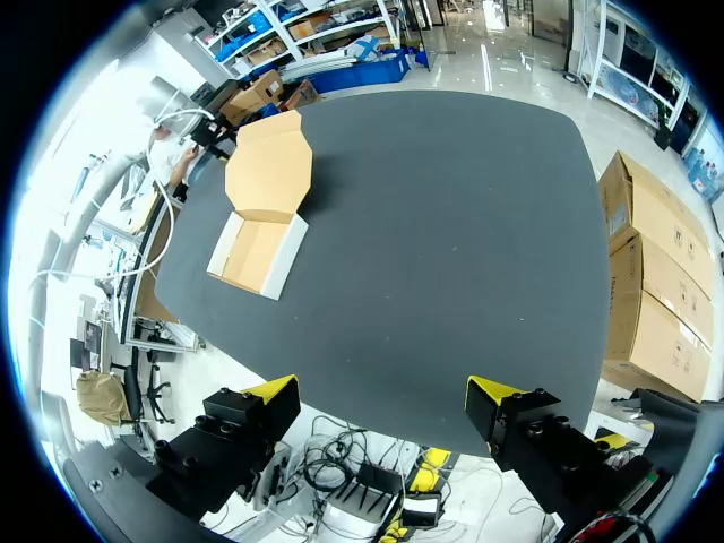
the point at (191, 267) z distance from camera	0.50 m
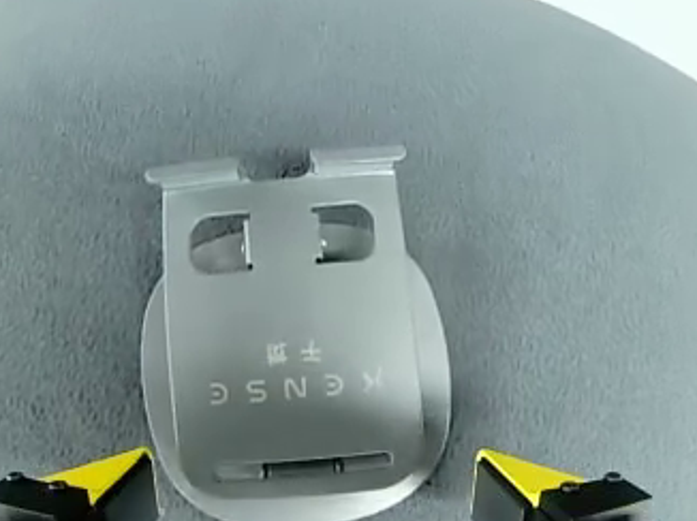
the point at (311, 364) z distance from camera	0.10 m
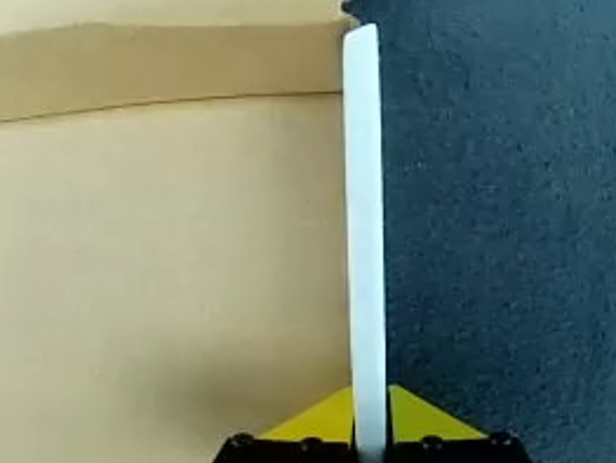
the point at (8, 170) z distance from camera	0.12 m
